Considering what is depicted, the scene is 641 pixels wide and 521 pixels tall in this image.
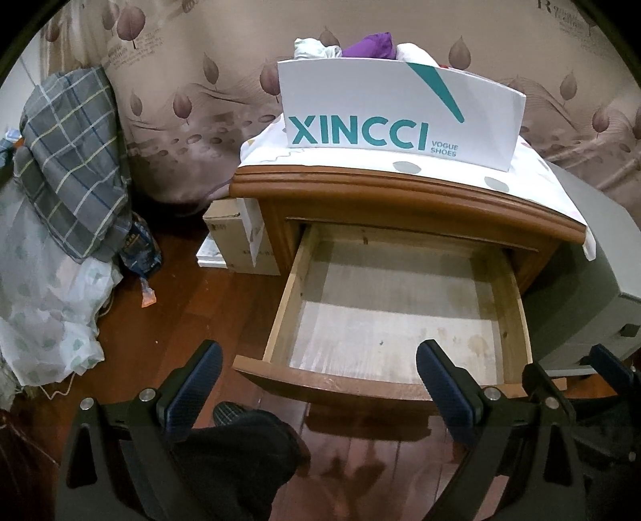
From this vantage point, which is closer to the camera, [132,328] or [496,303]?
[496,303]

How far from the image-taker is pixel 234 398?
21.47 inches

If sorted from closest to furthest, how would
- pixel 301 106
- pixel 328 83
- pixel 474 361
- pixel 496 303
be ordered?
pixel 328 83 → pixel 301 106 → pixel 474 361 → pixel 496 303

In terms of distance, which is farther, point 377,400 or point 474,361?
point 474,361

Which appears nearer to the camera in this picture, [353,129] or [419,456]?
[353,129]

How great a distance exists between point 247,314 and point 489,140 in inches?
27.61

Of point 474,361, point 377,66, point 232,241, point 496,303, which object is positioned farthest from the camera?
point 232,241

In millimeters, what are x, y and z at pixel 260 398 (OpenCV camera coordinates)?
(-146, 313, 545)

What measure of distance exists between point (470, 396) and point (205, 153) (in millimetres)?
797

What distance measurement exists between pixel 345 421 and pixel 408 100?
0.60 m

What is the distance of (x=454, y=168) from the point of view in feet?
0.76

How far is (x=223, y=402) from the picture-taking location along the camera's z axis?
1.661 ft

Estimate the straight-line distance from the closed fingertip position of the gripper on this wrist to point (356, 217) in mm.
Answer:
202

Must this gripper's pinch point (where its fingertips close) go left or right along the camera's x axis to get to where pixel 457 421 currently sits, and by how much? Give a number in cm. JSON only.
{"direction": "right", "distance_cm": 4.9}

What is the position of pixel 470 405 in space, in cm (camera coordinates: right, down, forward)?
(5.0, 4.4, 6.1)

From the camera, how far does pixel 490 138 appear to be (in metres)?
0.21

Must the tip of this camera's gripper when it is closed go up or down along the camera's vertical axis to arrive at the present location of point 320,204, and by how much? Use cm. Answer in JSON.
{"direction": "up", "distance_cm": 11.8}

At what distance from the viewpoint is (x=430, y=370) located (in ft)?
0.31

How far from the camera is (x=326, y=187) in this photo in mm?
240

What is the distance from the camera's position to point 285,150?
0.912 ft

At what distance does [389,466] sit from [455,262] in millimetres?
471

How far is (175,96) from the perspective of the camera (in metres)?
0.47

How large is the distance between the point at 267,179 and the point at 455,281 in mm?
359

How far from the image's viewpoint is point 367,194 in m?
0.23

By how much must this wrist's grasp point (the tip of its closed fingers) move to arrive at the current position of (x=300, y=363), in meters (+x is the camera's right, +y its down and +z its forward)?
(-0.027, 0.098, 0.211)

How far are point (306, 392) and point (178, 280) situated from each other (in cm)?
76.7

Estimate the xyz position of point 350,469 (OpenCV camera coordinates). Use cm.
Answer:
(7.2, 44.6, 42.3)
